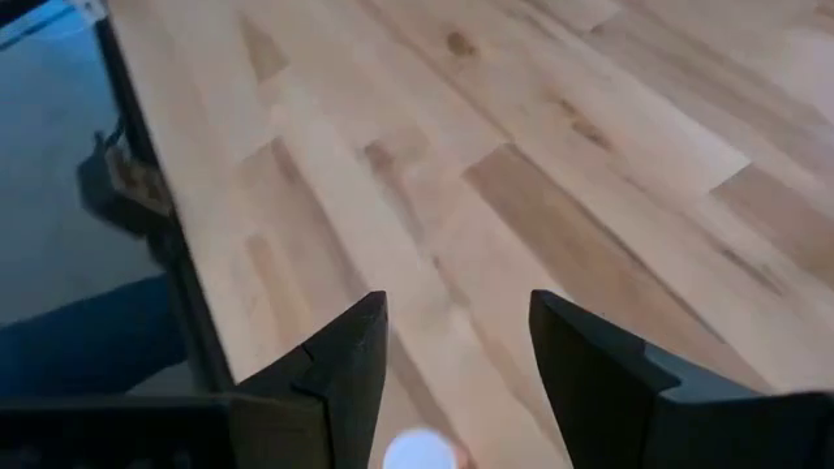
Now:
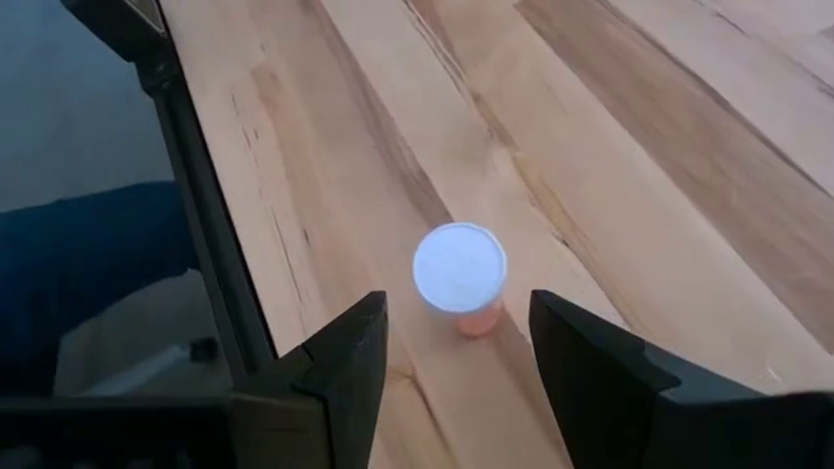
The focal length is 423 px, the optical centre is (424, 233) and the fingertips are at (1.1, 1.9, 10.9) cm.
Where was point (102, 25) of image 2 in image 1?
[118, 218]
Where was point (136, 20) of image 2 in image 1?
[148, 212]
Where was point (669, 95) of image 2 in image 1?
[594, 255]
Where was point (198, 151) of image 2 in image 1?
[201, 312]
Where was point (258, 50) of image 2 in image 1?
[251, 221]
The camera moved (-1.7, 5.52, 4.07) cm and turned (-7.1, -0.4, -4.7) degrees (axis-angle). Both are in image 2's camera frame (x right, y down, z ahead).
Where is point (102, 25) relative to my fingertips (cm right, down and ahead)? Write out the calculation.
In image 1: (118, 218)
Lens distortion: small
Without the rotation = (118, 218) rotated by (7.1, 0.4, 4.7) degrees = (122, 140)
Parallax in y = 140 − 25 = 115 px
Pixels from centre = 140 − 233 = -93 px
Depth = (focal length × move down − pixels from centre × move ahead) / parallax = (423 × 5.52 − (-93) × 4.07) / 115 = (2334.96 − (-378.51)) / 115 = 2713.47 / 115 = 23.6 cm
Right of the camera ≈ -18.3 cm
Down from the camera ≈ -11.8 cm
From the fingertips = (right, down, depth) − fingertips = (-18.3, -11.8, 23.6) − (1.1, 1.9, 10.9) = (-19.4, -13.7, 12.7) cm
Would the fingertips close on that exact spot? no
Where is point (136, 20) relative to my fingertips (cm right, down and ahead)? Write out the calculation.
In image 1: (148, 212)
Lens distortion: small
Without the rotation = (148, 212) rotated by (7.1, 0.4, 4.7) degrees = (152, 136)
Parallax in y = 136 − 20 = 116 px
Pixels from centre = 136 − 233 = -97 px
Depth = (focal length × move down − pixels from centre × move ahead) / parallax = (423 × 5.52 − (-97) × 4.07) / 116 = (2334.96 − (-394.79)) / 116 = 2729.75 / 116 = 23.5 cm
Right of the camera ≈ -16.3 cm
Down from the camera ≈ -12.1 cm
From the fingertips = (right, down, depth) − fingertips = (-16.3, -12.1, 23.5) − (1.1, 1.9, 10.9) = (-17.4, -14.0, 12.6) cm
Would the fingertips close on that exact spot? no
